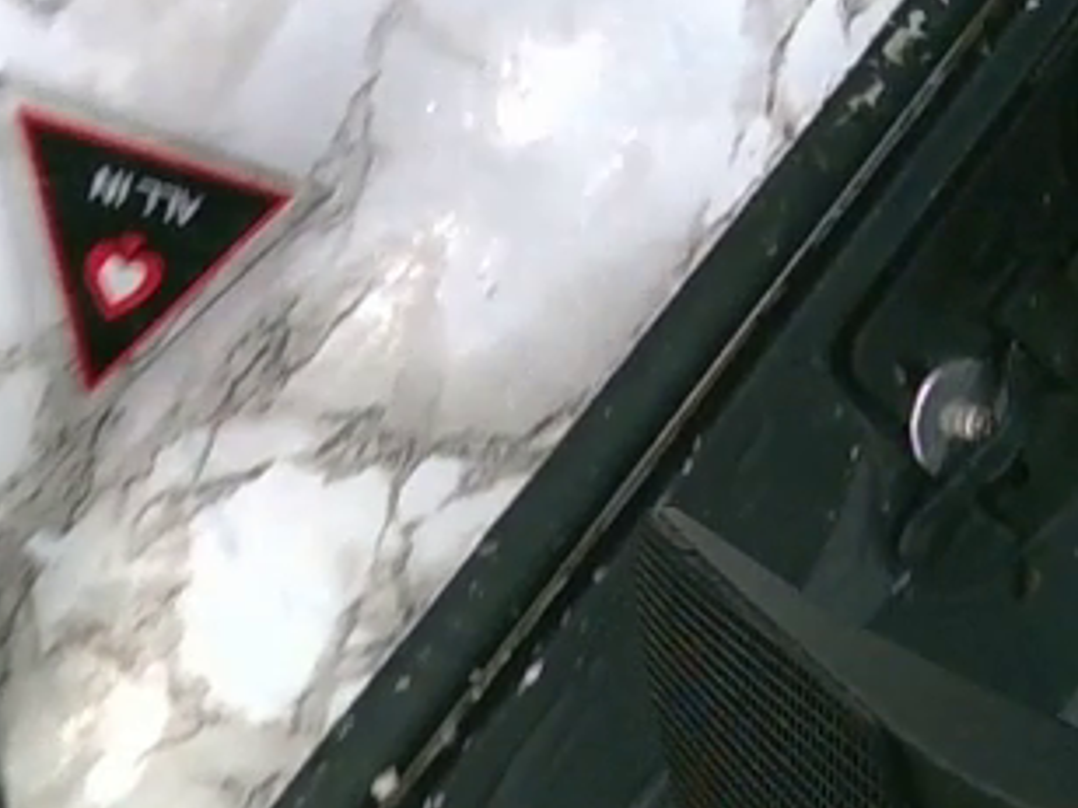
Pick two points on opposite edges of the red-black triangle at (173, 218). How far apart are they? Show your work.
True size ≈ 4.9 cm
Edge pixels: (50, 249), (291, 189)
Size in pixels = √((291 - 50)² + (249 - 189)²) = 248 px
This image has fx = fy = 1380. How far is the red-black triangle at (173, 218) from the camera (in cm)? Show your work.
Depth = focal length · true size / size in pixels = 1380 · 4.9 / 248 = 27.3 cm
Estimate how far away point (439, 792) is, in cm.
30.3
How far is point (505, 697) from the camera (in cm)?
30.5
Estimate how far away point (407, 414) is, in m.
0.292
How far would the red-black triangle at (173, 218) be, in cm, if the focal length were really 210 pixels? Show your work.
Depth = focal length · true size / size in pixels = 210 · 4.9 / 248 = 4.1 cm
